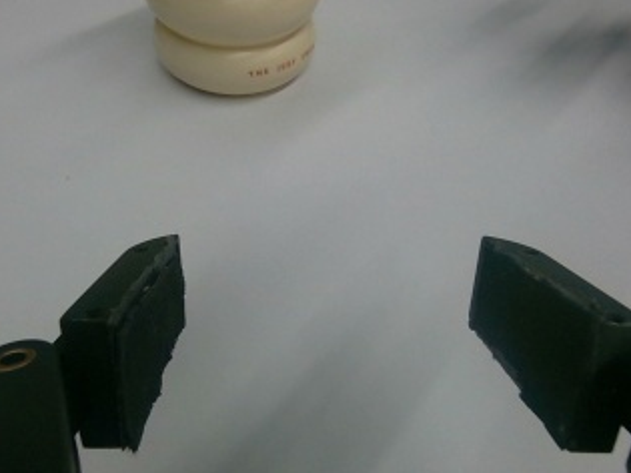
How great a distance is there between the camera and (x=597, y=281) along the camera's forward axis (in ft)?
0.715

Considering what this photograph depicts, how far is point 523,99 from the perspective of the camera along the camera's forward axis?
0.299 metres

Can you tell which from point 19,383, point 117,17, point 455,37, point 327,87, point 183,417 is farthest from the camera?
point 455,37

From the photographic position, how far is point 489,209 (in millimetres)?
238

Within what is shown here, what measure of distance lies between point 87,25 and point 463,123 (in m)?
0.268

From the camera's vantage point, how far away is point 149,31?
0.300m

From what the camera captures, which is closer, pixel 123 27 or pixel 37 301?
pixel 37 301

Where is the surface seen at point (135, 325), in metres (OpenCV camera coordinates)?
(-0.030, 0.015, 0.071)

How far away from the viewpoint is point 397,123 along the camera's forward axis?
27.0cm

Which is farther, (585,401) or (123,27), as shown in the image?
(123,27)

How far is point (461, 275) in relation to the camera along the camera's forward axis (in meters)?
0.210

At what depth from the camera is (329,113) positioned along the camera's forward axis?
269mm

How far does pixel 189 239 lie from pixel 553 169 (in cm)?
21.1

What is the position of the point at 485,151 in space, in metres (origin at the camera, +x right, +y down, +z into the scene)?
(0.101, -0.051, 0.264)

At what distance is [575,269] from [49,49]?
0.341m

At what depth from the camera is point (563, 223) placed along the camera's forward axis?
0.237 meters

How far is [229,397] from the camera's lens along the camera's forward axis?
0.539 ft

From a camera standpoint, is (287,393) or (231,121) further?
(231,121)

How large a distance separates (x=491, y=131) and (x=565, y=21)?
0.573ft

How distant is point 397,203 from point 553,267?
0.486 feet

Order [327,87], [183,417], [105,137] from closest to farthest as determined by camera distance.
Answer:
1. [183,417]
2. [105,137]
3. [327,87]

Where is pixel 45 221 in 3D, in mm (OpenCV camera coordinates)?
(-129, -7, 200)

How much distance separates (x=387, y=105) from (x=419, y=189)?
0.071 m
